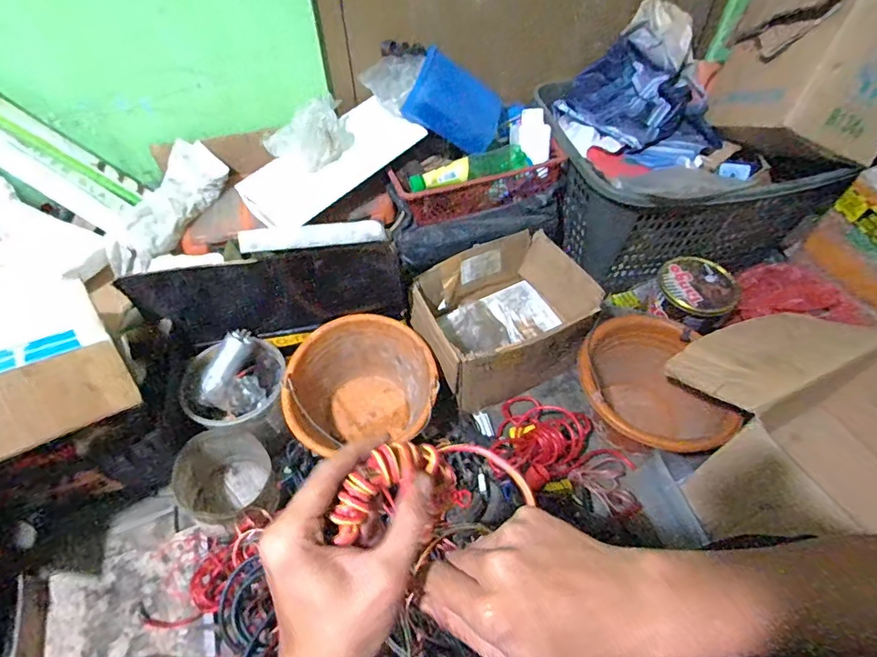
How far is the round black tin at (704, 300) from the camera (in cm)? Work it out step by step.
Endpoints: (658, 291), (741, 291)
True size ≈ 16.4 cm
Size in the image = 741 − 658 = 83 px
Focal length ≈ 480 px
Distance = focal length × true size / size in the image = 480 × 16.4 / 83 = 94.8 cm
